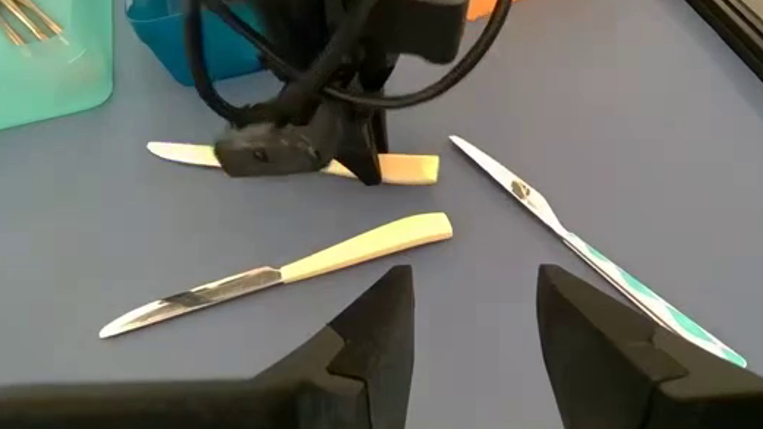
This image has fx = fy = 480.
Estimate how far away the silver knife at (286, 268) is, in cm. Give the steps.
Real size ≈ 20.8 cm
Opposite edges: (117, 318), (449, 221)
Apparent size = √((449 - 117)² + (318 - 221)²) = 346 px
Depth = focal length × real size / apparent size = 480 × 20.8 / 346 = 28.9 cm
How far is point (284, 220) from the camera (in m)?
0.319
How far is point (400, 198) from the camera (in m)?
0.328
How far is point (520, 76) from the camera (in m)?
0.393
